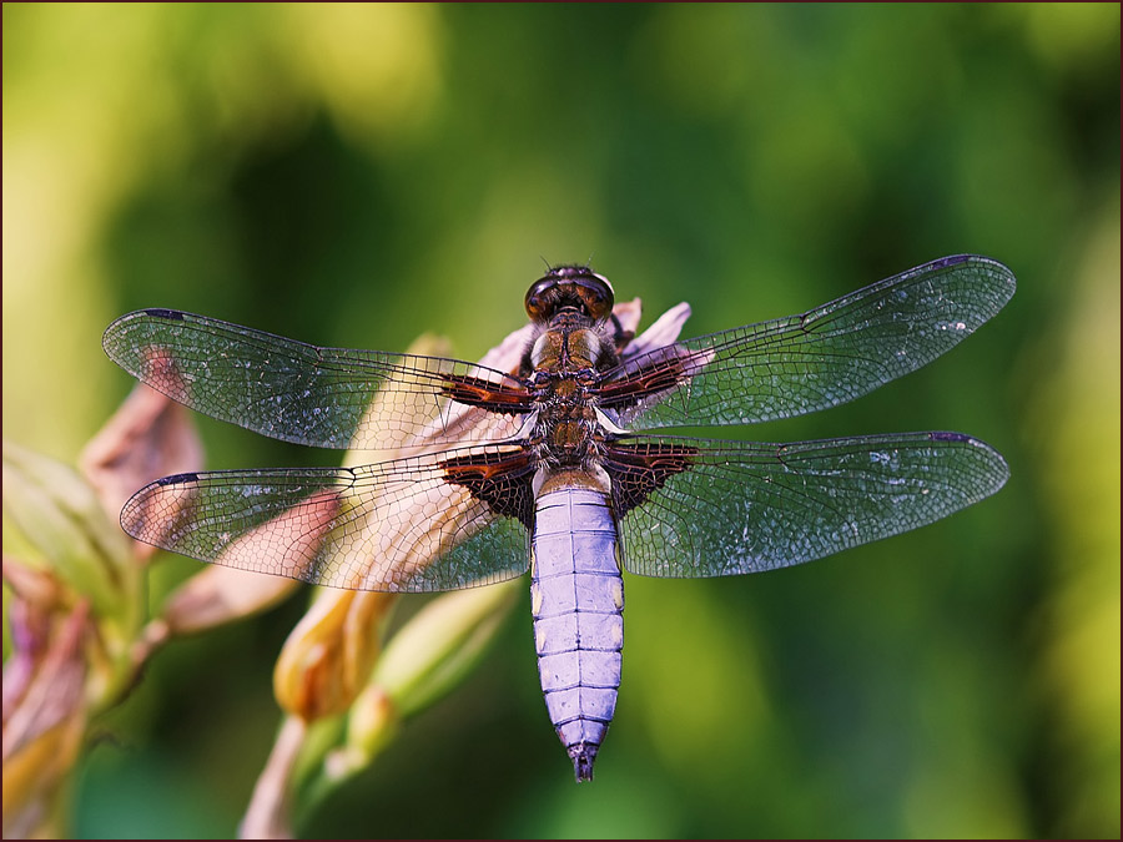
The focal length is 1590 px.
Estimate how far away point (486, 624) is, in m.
0.137
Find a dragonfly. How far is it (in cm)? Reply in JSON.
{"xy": [564, 454], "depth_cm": 12.9}
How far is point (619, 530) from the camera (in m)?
0.130
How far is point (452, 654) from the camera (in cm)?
13.5
